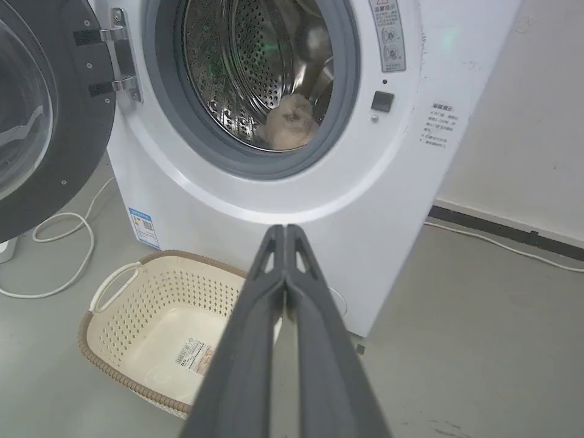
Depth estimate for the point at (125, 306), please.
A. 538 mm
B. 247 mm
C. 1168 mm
A
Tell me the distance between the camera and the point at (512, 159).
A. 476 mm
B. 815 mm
B
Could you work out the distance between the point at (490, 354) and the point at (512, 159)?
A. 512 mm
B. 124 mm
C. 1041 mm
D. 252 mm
A
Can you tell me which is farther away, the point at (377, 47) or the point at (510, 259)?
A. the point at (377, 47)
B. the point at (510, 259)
B
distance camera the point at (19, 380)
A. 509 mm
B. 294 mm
A
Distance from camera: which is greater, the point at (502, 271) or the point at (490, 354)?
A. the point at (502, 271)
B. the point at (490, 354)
A
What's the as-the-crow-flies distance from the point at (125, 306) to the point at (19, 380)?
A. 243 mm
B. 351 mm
A
